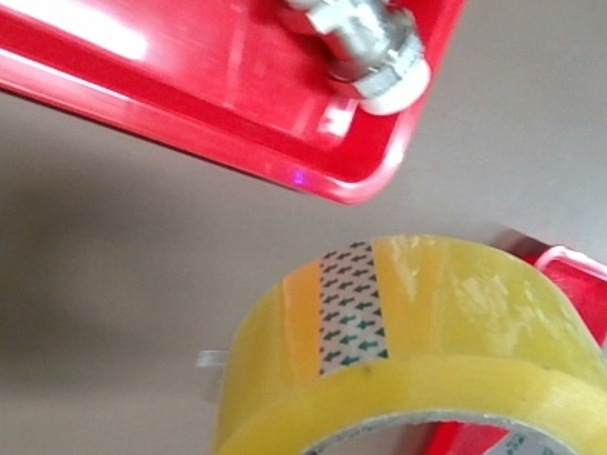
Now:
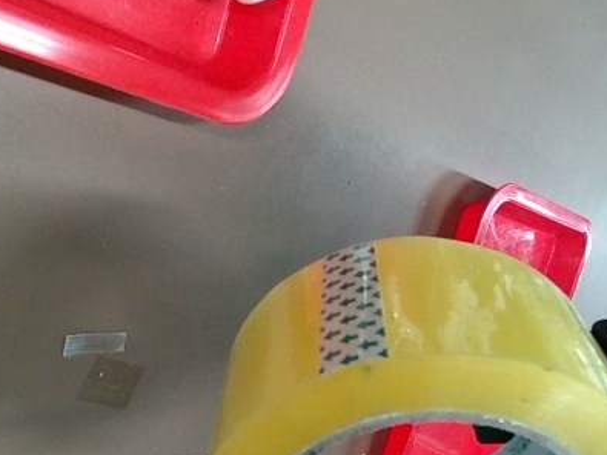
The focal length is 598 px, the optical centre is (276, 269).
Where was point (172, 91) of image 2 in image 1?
[311, 180]
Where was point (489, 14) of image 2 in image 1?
[557, 99]
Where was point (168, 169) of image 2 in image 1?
[291, 229]
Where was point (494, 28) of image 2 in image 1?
[559, 110]
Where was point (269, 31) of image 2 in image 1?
[385, 130]
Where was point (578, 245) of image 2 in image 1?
out of view
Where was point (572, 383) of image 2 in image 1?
moved
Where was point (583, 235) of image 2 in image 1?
out of view
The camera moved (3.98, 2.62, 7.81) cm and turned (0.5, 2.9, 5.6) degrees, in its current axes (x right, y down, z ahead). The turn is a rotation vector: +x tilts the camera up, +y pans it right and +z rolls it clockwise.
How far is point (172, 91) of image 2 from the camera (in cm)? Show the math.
Match in image 1: (311, 180)
Lens distortion: small
With the camera's turn undone = (311, 180) rotated by (-0.5, -2.9, -5.6) degrees = (272, 184)
Parallax in x = 272 - 172 = 100 px
Pixels from centre = 272 - 276 = -4 px
Depth = (focal length × move right - pixels from centre × move ahead) / parallax = (598 × 3.98 - (-4) × 7.81) / 100 = (2380.04 - (-31.24)) / 100 = 2411.28 / 100 = 24.1 cm
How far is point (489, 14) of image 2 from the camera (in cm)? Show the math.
Match in image 1: (557, 99)
Lens distortion: small
With the camera's turn undone = (557, 99) rotated by (-0.5, -2.9, -5.6) degrees = (503, 84)
Parallax in y = 84 - 14 = 70 px
Pixels from centre = 84 - 269 = -185 px
Depth = (focal length × move down - pixels from centre × move ahead) / parallax = (598 × 2.62 - (-185) × 7.81) / 70 = (1566.76 - (-1444.85)) / 70 = 3011.61 / 70 = 43.0 cm
